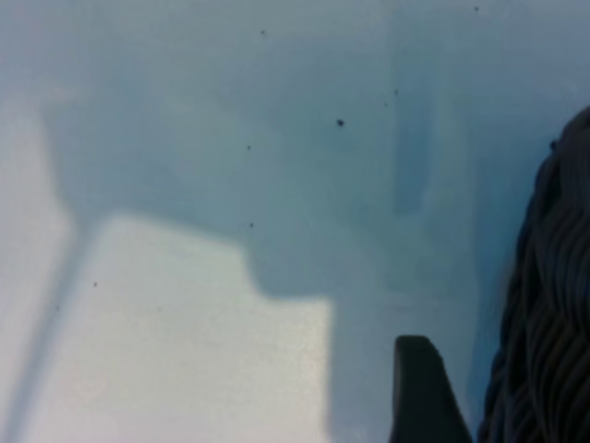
The camera depth at the surface at (5, 120) is 0.100 m.
Along the camera's viewing axis, the surface at (113, 119) is 0.100 m out.
The surface at (188, 273) lies at roughly 0.105 m from the camera.
The surface at (188, 273) and the surface at (5, 120) sit about 0.049 m from each other.
